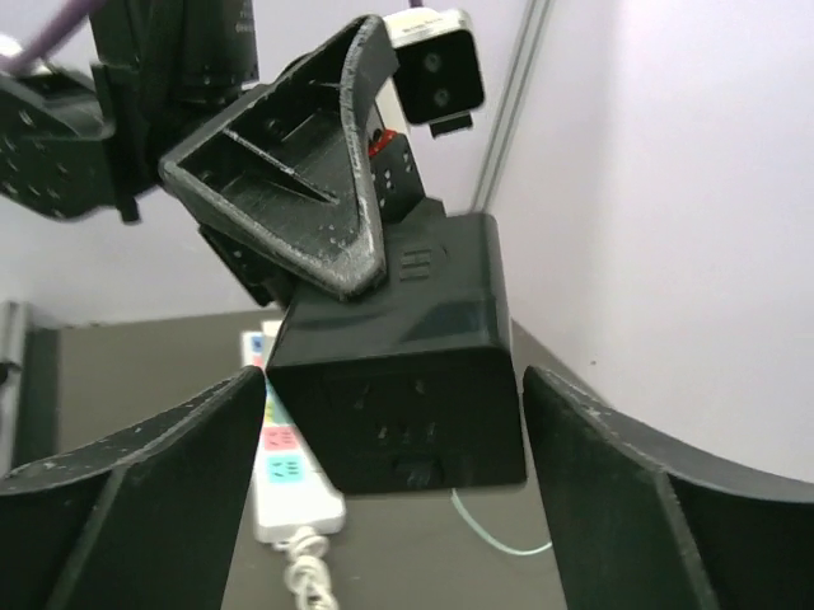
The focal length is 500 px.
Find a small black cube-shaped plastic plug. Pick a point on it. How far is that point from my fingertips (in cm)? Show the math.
Where the fingertips would meet: pixel (394, 376), depth ≈ 14.9 cm
Small black cube-shaped plastic plug: pixel (407, 369), depth ≈ 11.1 cm
Ahead = object depth - fingertip depth = 11.1 - 14.9 = -3.8 cm
Right of the fingertips ≈ 0.4 cm
Down from the fingertips ≈ -0.7 cm
Distance = sqrt(ahead^2 + right^2 + down^2) = sqrt((-3.8)^2 + 0.4^2 + (-0.7)^2) = 3.9 cm
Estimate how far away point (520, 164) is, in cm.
89.1
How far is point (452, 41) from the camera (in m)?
0.230
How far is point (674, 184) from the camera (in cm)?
66.0
